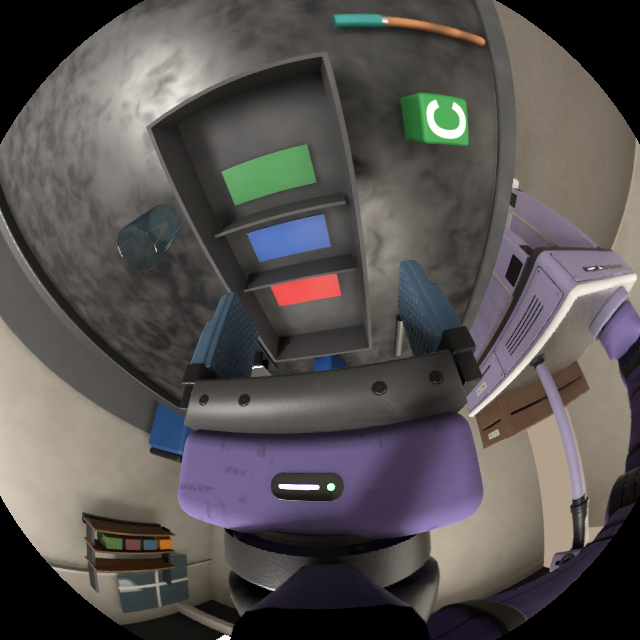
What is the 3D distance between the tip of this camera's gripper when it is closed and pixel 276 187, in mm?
135

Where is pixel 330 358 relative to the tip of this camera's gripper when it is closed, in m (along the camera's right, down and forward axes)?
(0.019, 0.081, 0.260)

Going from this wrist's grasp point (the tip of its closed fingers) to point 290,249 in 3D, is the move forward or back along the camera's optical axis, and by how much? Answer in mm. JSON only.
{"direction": "forward", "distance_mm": 107}

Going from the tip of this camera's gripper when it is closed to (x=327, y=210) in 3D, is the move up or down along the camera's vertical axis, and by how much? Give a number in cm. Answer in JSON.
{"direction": "up", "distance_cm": 10.1}

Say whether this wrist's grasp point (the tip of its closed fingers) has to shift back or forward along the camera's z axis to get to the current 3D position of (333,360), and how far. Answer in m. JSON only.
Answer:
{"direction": "forward", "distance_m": 0.261}

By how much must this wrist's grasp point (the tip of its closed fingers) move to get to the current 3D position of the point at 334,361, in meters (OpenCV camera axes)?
(0.026, 0.087, 0.262)

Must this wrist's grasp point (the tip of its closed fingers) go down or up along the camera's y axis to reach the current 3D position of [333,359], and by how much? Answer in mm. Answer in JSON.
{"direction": "down", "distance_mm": 84}

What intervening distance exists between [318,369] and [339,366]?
3.9 cm

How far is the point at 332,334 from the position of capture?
341 millimetres

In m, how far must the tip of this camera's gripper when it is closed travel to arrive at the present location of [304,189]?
0.132

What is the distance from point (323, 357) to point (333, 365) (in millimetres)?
29

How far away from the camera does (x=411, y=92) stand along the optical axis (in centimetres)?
11.1

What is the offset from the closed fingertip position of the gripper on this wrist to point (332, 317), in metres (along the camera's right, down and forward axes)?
(0.018, 0.008, 0.198)

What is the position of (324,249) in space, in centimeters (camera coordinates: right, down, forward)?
(0.5, -8.1, 24.4)

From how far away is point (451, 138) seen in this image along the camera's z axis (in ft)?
0.368

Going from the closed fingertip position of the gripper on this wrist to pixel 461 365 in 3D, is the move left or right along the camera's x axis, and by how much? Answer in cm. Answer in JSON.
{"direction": "right", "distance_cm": 4.9}

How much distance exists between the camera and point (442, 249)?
24.4 centimetres

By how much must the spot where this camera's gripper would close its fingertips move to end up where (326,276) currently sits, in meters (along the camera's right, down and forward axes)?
(0.008, -0.042, 0.137)

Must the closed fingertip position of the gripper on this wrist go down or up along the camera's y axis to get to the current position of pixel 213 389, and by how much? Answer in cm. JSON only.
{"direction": "down", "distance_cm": 3.8}

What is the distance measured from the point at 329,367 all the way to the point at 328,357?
0.022 metres
